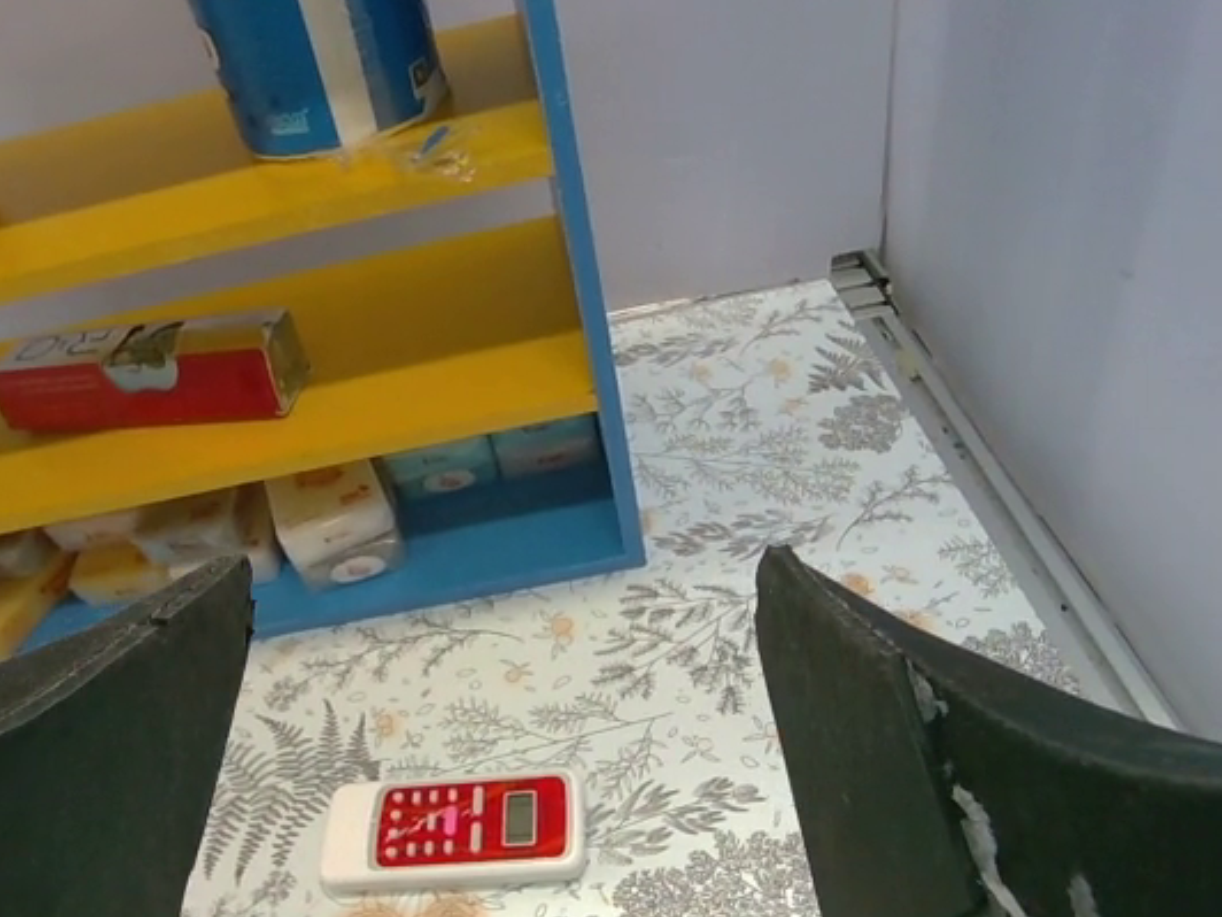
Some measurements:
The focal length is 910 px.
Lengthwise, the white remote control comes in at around 13.2 centimetres.
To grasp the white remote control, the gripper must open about 5.1 centimetres.
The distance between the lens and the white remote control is 44.4 centimetres.
